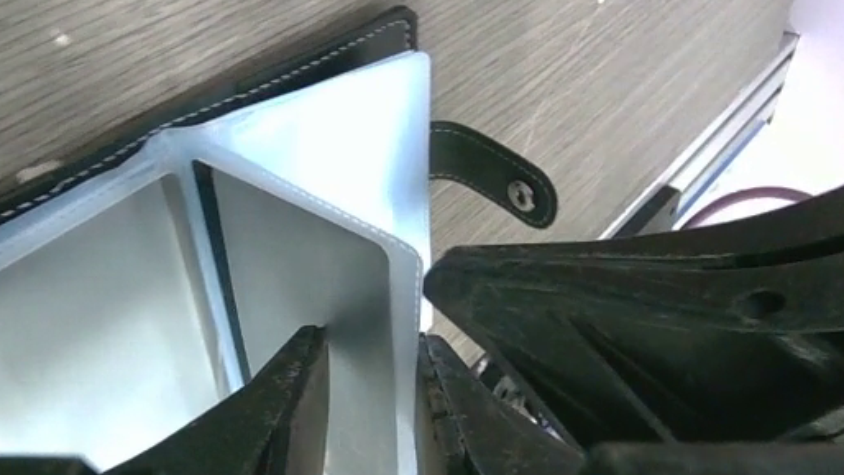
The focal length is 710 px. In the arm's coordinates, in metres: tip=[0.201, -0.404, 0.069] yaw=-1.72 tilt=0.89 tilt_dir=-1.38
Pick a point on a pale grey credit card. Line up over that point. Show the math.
Pale grey credit card: pixel (299, 250)
Going straight down, the gripper lands at: (219, 254)
Gap right in the picture ≈ -0.007 m, ignoring height (the point only appears right of the landing spot because of the viewpoint)
Gap up in the picture ≈ 0.021 m
Picture right, in the arm's axes = (cos(yaw), sin(yaw)) = (cos(-1.72), sin(-1.72)) = (-0.149, -0.989)
Picture up, in the arm's axes = (-sin(yaw), cos(yaw)) = (0.989, -0.149)
Move = gap right * picture right + gap up * picture up = -0.007 * (-0.149, -0.989) + 0.021 * (0.989, -0.149) = (0.022, 0.004) m
Target = tip + move = (0.201, -0.404) + (0.022, 0.004) = (0.223, -0.400) m
Length of the move = sqrt(0.022^2 + 0.004^2) = 0.022 m
Lined up before the move (within 0.02 m)? 0.022 >= 0.02, so no
